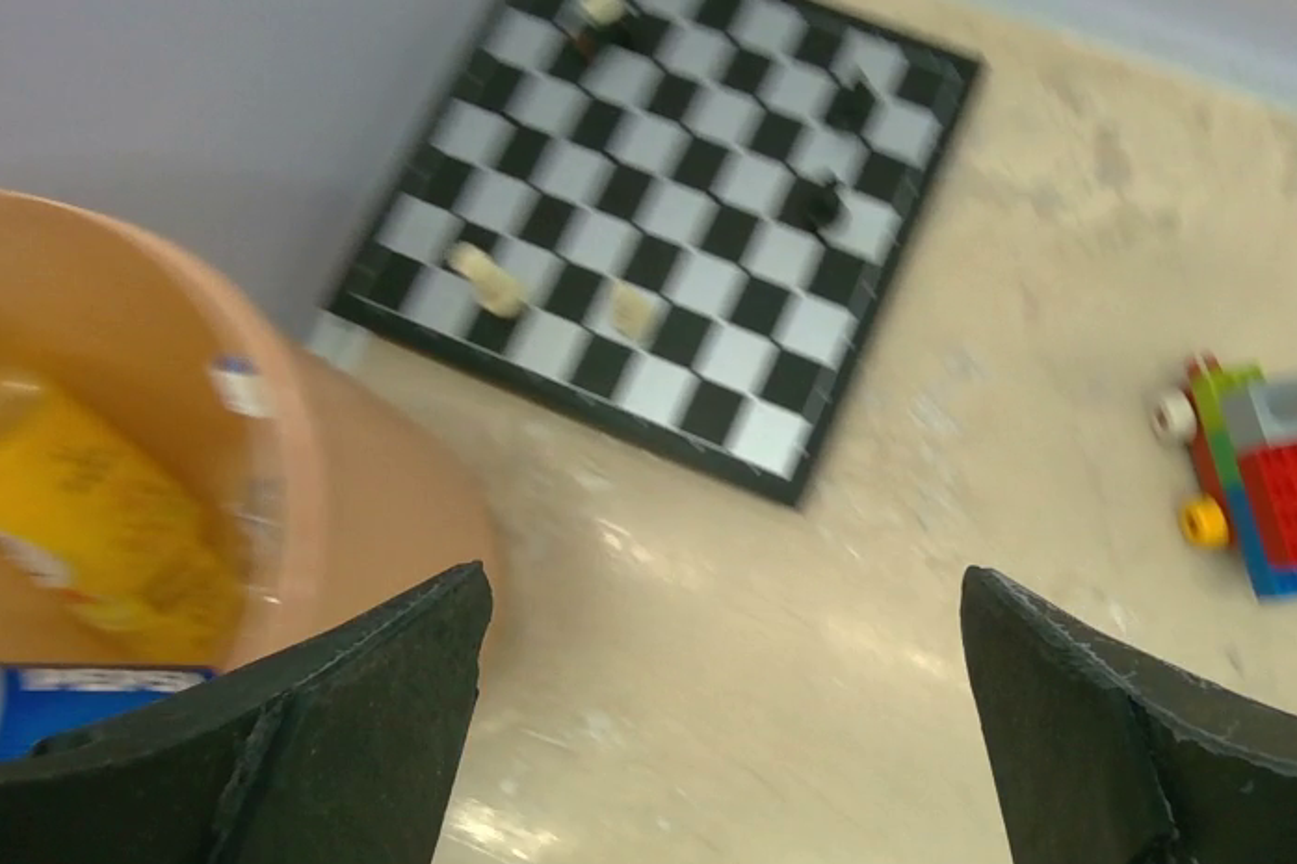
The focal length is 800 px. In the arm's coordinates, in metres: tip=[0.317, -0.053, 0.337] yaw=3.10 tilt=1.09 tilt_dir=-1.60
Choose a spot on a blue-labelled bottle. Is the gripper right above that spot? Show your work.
Blue-labelled bottle: at (77, 697)
Going straight down, the gripper lands at: (751, 633)
Gap right in the picture ≈ -0.275 m
Gap up in the picture ≈ -0.031 m
Picture right, in the arm's axes = (cos(yaw), sin(yaw)) = (cos(3.10), sin(3.10)) = (-0.999, 0.042)
Picture up, in the arm's axes = (-sin(yaw), cos(yaw)) = (-0.042, -0.999)
Move = gap right × picture right + gap up × picture up = -0.275 × (-0.999, 0.042) + (-0.031) × (-0.042, -0.999) = (0.276, 0.019) m
Goal = tip + move = (0.317, -0.053) + (0.276, 0.019) = (0.593, -0.034) m
Length of the move = √(0.276² + 0.019²) = 0.277 m
Lined up (within 0.02 m)? 0.277 ≥ 0.02, so no
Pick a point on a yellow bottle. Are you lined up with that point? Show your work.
Yellow bottle: at (101, 526)
Going straight down, the gripper lands at: (751, 633)
Gap right in the picture ≈ -0.277 m
Gap up in the picture ≈ 0.039 m
Picture right, in the arm's axes = (cos(yaw), sin(yaw)) = (cos(3.10), sin(3.10)) = (-0.999, 0.042)
Picture up, in the arm's axes = (-sin(yaw), cos(yaw)) = (-0.042, -0.999)
Move = gap right × picture right + gap up × picture up = -0.277 × (-0.999, 0.042) + 0.039 × (-0.042, -0.999) = (0.275, -0.051) m
Goal = tip + move = (0.317, -0.053) + (0.275, -0.051) = (0.592, -0.104) m
Length of the move = √(0.275² + (-0.051)²) = 0.280 m
Lined up (within 0.02 m)? 0.280 ≥ 0.02, so no
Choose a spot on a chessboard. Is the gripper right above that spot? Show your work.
Chessboard: at (682, 231)
Going straight down, the gripper lands at: (751, 633)
Gap right in the picture ≈ -0.043 m
Gap up in the picture ≈ 0.237 m
Picture right, in the arm's axes = (cos(yaw), sin(yaw)) = (cos(3.10), sin(3.10)) = (-0.999, 0.042)
Picture up, in the arm's axes = (-sin(yaw), cos(yaw)) = (-0.042, -0.999)
Move = gap right × picture right + gap up × picture up = -0.043 × (-0.999, 0.042) + 0.237 × (-0.042, -0.999) = (0.033, -0.239) m
Goal = tip + move = (0.317, -0.053) + (0.033, -0.239) = (0.350, -0.292) m
Length of the move = √(0.033² + (-0.239)²) = 0.241 m
Lined up (within 0.02 m)? 0.241 ≥ 0.02, so no
